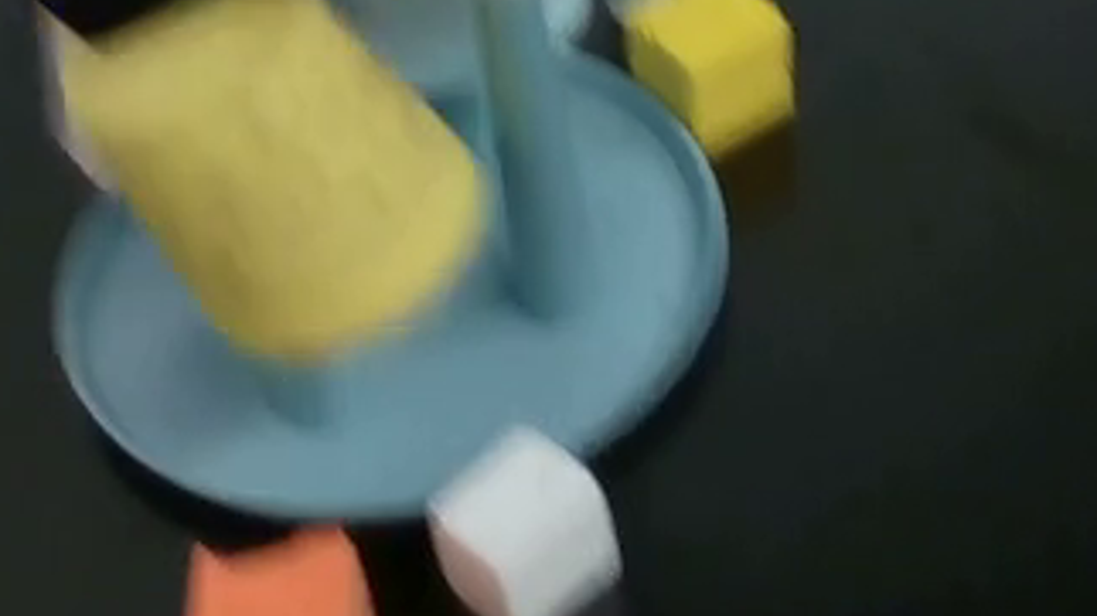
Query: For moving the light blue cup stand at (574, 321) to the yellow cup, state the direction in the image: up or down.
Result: Up.
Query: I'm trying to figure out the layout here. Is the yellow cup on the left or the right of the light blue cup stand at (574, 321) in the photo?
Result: Left.
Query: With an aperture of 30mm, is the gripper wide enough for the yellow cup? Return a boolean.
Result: False
